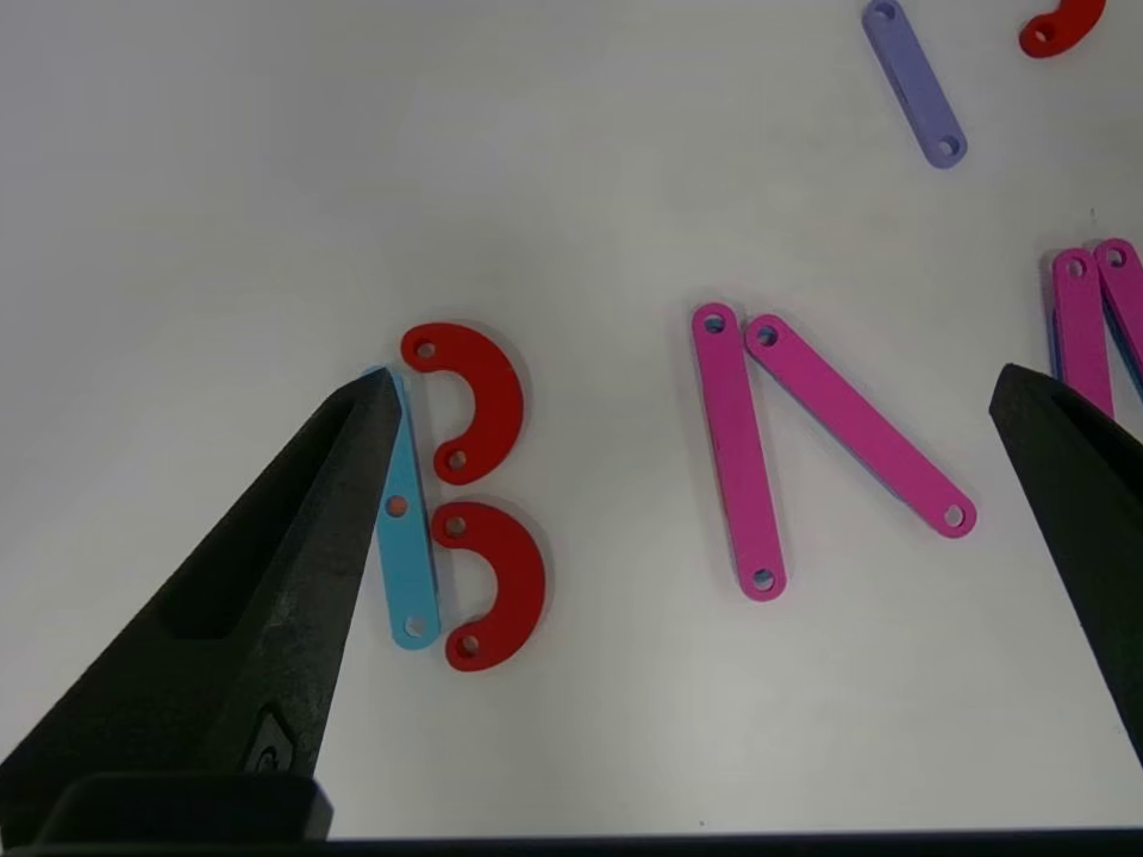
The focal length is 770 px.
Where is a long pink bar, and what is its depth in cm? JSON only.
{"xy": [807, 376], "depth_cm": 33.7}
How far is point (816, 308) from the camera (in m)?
0.351
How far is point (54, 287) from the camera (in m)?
0.342
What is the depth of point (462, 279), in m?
0.347
